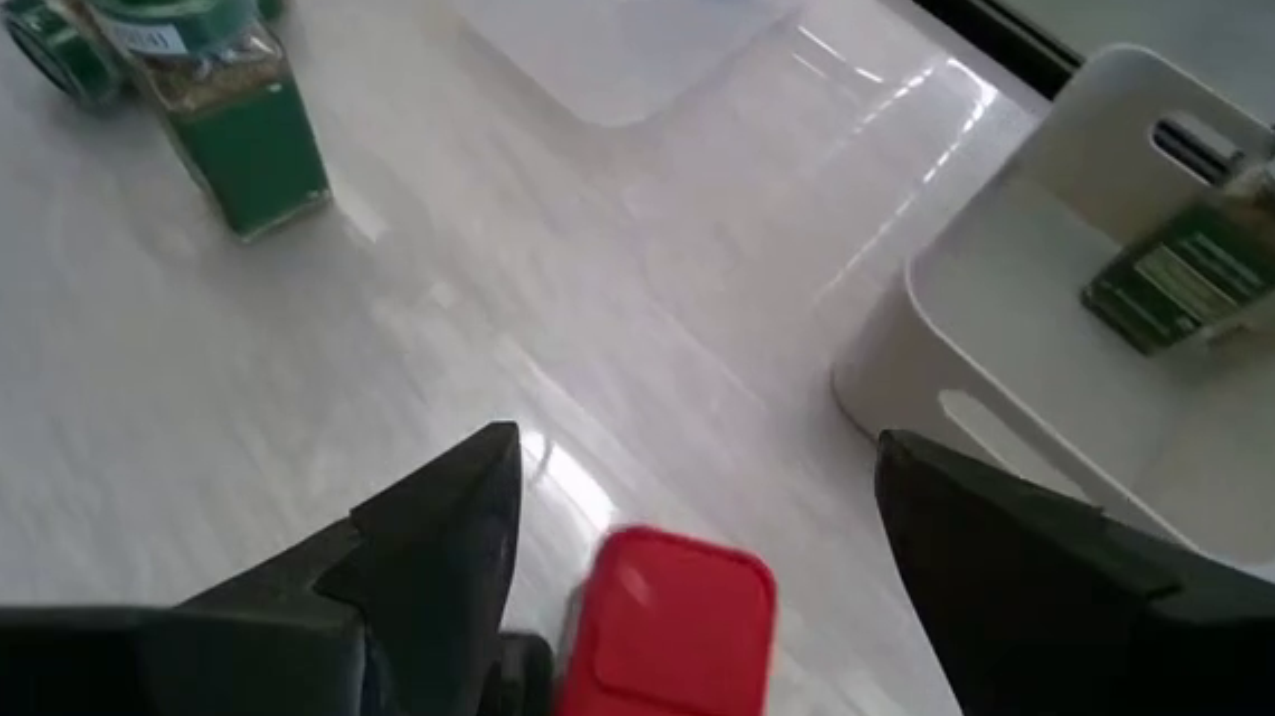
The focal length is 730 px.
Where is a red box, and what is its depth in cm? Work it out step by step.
Position in the image: (672, 623)
Endpoints: (568, 623), (772, 648)
Span in pixels = √((772 − 568)² + (648 − 623)²) = 206 px
Real span ≈ 4.8 cm
Distance = focal length × real span / span in pixels = 730 × 4.8 / 206 = 17.0 cm
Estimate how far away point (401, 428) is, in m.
0.269
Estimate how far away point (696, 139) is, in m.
0.360
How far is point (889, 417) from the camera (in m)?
0.268
